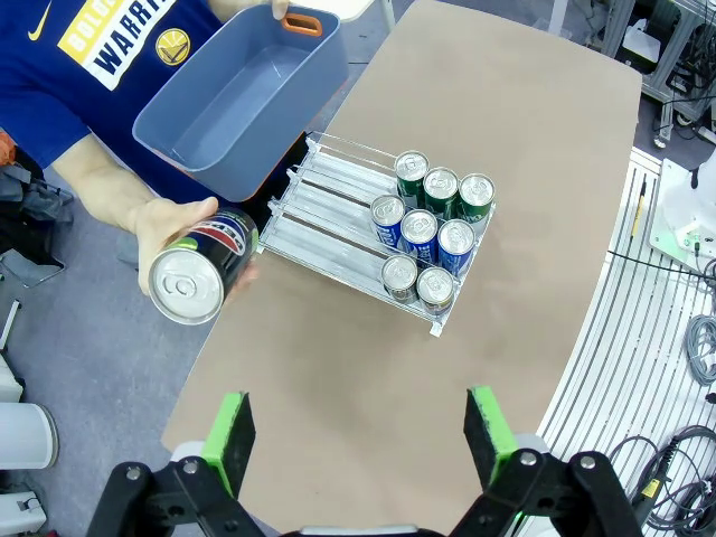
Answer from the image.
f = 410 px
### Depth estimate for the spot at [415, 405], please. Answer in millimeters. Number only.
626

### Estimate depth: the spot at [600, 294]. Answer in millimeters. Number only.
733

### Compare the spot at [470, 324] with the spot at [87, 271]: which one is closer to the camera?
spot at [470, 324]

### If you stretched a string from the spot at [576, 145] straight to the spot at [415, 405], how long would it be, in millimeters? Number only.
573

